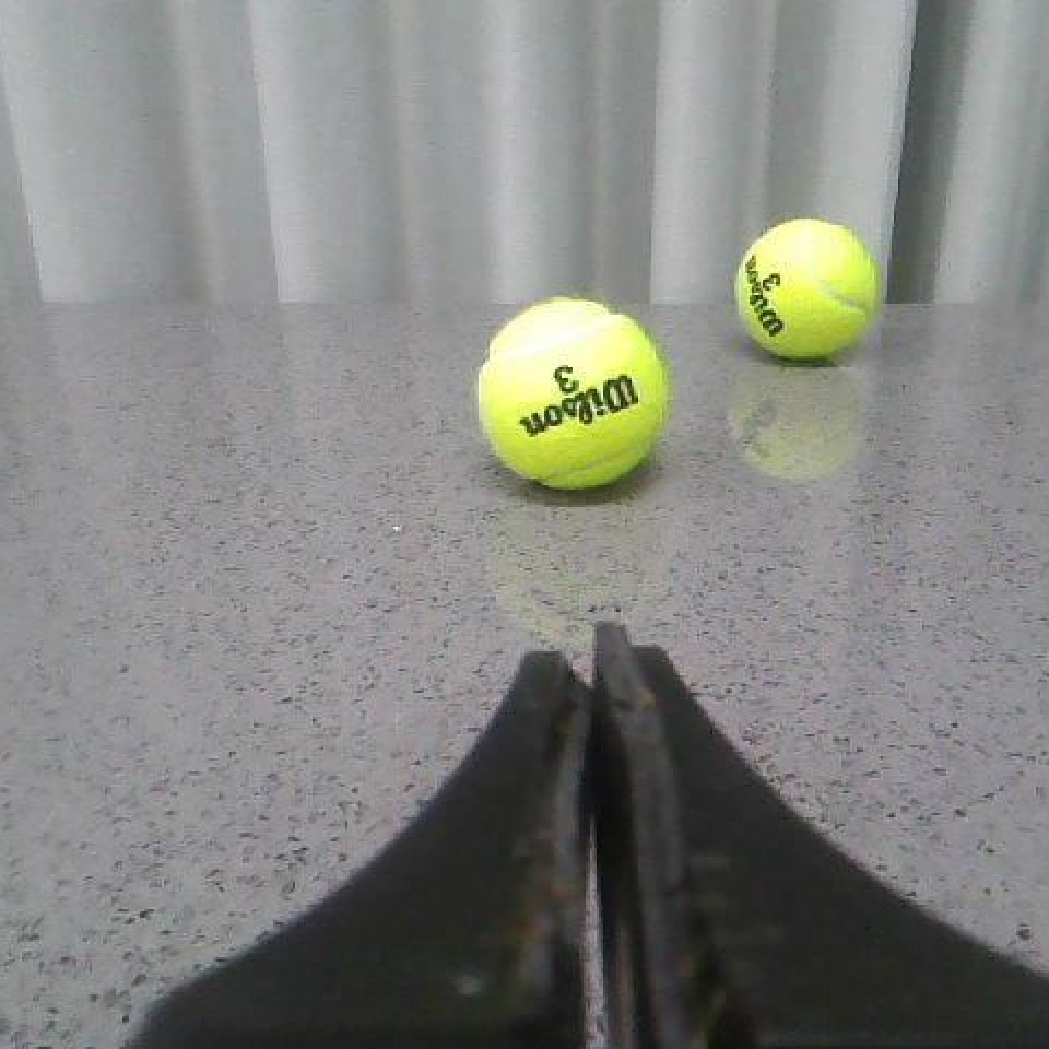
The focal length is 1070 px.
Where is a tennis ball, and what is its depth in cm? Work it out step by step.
Position in the image: (573, 376)
Opposite edges: (479, 393), (667, 393)
Size in the image = 667 - 479 = 188 px
Actual size ≈ 6.3 cm
Distance = focal length · actual size / size in the image = 1070 · 6.3 / 188 = 35.9 cm
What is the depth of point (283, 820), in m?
0.226
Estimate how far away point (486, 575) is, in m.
0.325
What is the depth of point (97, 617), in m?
0.304
